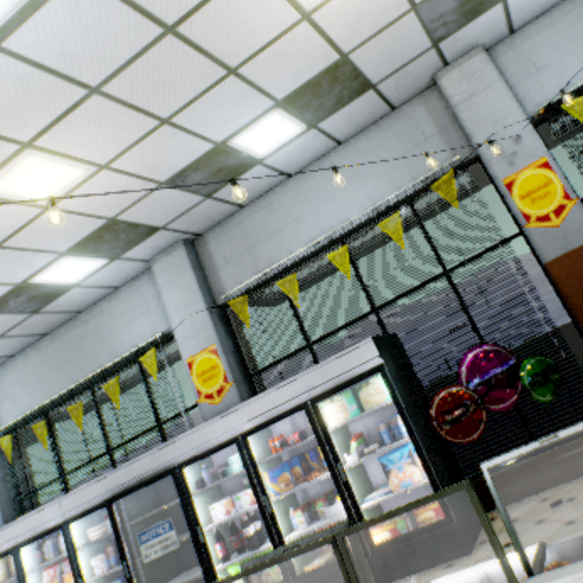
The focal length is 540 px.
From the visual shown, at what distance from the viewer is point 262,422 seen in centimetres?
665

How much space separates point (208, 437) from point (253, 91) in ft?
13.6

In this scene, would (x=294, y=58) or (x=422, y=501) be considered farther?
(x=294, y=58)

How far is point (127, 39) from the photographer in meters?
4.28

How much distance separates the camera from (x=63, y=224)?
22.0ft

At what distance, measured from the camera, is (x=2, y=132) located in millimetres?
4826

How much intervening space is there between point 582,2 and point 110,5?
17.9 feet

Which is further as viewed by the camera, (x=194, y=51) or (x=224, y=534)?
(x=224, y=534)

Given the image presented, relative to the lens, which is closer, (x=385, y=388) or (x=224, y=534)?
(x=385, y=388)

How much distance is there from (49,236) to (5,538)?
15.0ft

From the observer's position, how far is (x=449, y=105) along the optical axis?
669 cm

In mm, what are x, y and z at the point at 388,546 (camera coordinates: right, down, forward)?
(1044, 2595, 5862)

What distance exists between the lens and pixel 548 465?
6.13m

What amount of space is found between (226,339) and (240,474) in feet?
6.03

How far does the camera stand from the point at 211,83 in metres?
5.16

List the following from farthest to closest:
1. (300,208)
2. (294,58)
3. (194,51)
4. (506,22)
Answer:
1. (300,208)
2. (506,22)
3. (294,58)
4. (194,51)

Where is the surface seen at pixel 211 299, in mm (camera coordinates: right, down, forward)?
(-1151, 57, 8356)

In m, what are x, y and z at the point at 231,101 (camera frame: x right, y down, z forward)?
(-0.61, -2.01, 5.56)

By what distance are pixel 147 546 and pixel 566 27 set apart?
8153 mm

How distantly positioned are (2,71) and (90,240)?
3.31 m

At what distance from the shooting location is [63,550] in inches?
323

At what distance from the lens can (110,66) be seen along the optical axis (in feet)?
14.8

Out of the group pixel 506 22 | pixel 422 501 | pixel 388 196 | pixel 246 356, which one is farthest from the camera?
pixel 246 356
